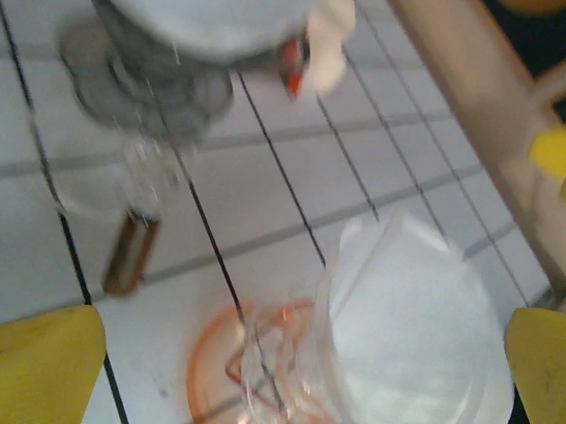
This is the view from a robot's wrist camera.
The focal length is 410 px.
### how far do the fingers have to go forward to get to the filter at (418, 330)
about 7.8 cm

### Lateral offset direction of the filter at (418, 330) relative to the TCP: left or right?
right

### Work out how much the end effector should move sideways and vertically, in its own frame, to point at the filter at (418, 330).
right: 5.7 cm / down: 8.4 cm

